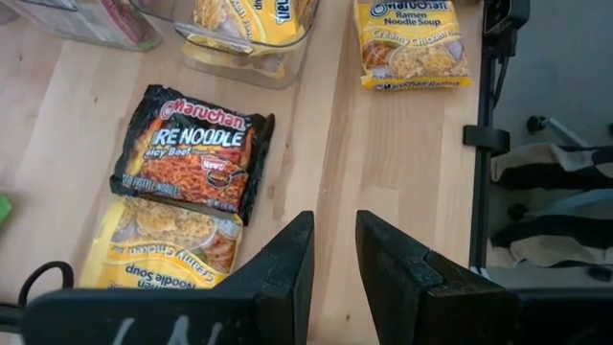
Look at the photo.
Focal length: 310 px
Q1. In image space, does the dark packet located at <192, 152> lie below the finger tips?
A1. no

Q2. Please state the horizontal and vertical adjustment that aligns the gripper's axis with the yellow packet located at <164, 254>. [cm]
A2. 15 centimetres left, 12 centimetres down

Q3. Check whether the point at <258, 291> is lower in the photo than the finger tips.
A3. yes

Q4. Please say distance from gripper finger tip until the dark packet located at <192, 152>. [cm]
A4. 25 centimetres

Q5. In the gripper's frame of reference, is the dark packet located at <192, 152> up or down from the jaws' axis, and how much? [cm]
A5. 3 centimetres down

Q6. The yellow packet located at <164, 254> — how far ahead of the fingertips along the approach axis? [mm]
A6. 158 millimetres

